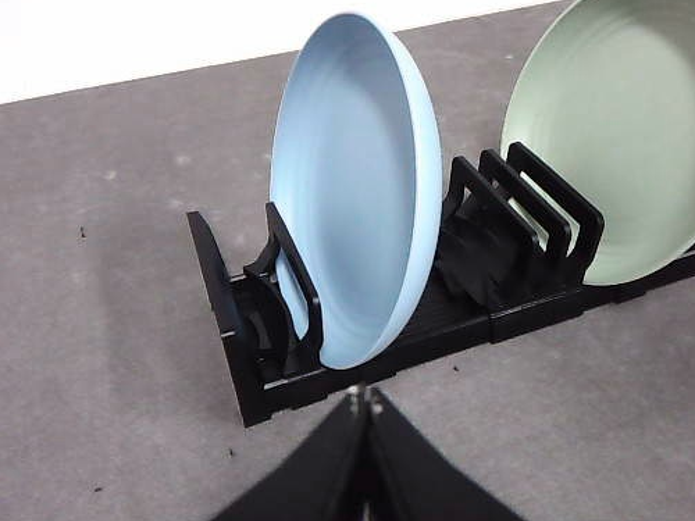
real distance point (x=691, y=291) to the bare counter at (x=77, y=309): 43.3 cm
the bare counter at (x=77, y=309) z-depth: 45.8 cm
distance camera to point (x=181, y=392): 39.5 cm
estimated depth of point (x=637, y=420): 35.8 cm
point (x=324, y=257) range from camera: 42.1 cm
